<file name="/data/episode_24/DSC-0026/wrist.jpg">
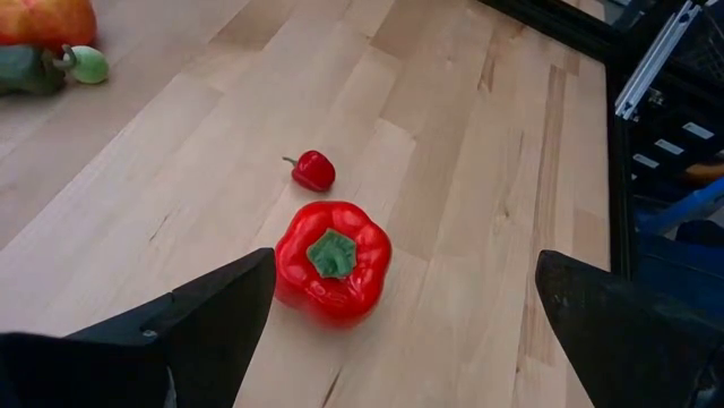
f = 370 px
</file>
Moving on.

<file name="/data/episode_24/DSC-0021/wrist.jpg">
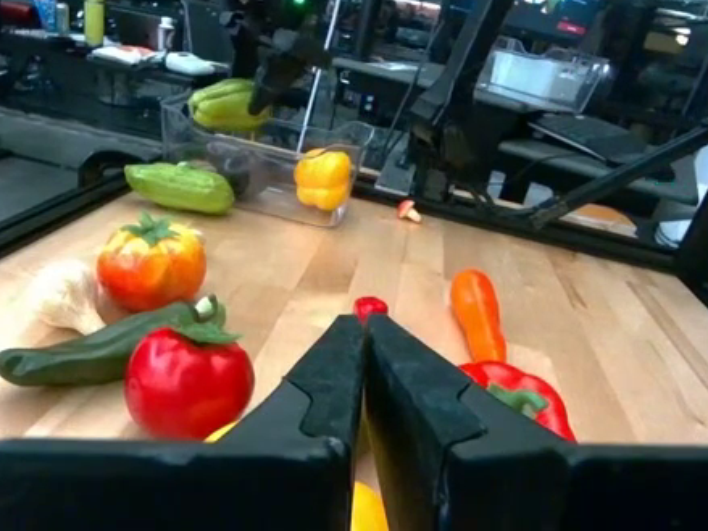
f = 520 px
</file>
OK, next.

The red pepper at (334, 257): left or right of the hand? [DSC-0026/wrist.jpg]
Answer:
Left
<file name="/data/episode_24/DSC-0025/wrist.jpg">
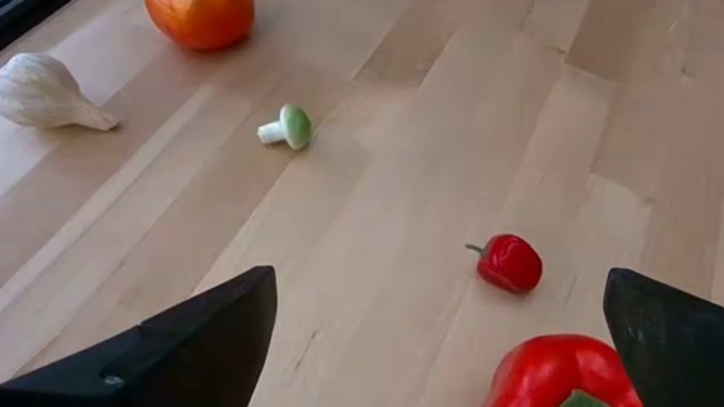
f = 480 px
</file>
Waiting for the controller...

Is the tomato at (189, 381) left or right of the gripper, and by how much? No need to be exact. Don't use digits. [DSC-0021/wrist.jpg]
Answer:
Seventy-eight millimetres to the left
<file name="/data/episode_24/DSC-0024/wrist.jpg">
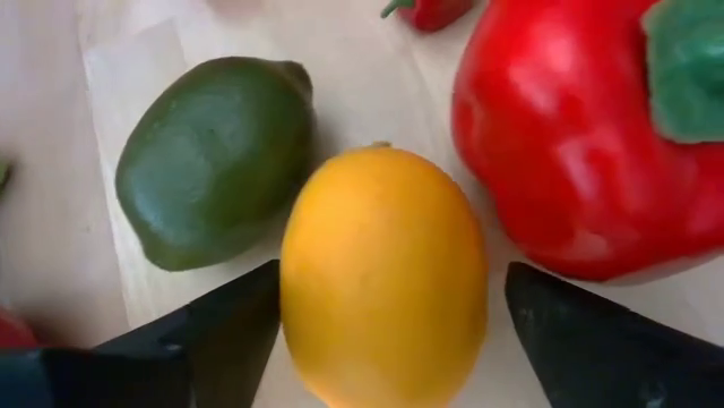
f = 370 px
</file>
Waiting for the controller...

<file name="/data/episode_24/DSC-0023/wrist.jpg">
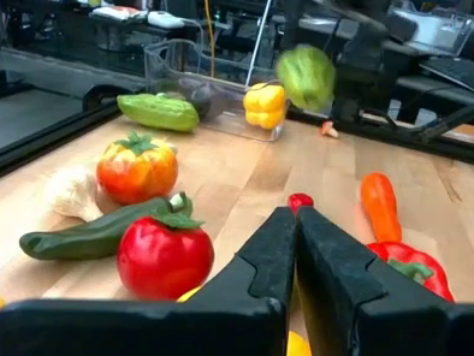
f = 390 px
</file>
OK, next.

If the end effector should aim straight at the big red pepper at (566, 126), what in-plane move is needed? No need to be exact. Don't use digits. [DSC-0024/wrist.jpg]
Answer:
Twenty-seven millimetres to the right, then forty-seven millimetres up
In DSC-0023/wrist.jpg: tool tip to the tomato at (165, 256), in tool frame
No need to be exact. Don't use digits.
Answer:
Seventy-eight millimetres to the left, then one hundred eight millimetres down, then one hundred forty millimetres forward
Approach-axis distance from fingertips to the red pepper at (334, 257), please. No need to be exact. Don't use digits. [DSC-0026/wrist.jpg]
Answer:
Ninety-five millimetres
